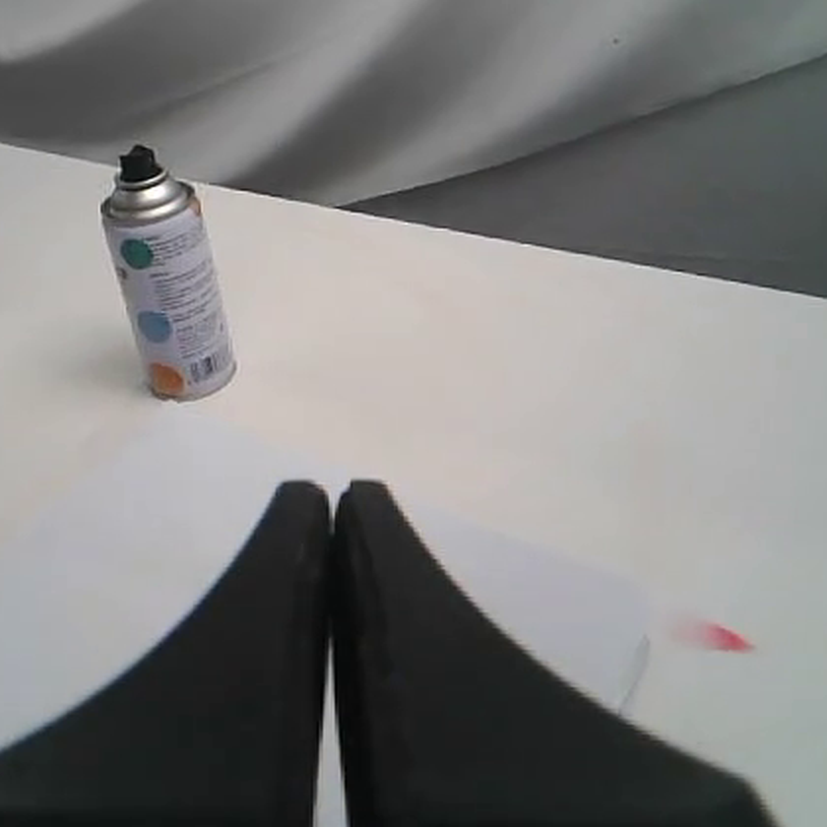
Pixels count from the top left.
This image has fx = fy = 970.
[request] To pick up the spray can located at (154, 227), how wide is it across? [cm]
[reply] 5.7 centimetres
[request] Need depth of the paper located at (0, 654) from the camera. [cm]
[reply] 46.3 centimetres
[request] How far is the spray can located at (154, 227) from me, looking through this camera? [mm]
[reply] 561 millimetres
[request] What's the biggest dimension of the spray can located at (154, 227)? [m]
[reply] 0.161 metres
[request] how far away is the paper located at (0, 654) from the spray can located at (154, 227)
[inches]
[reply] 9.5 inches
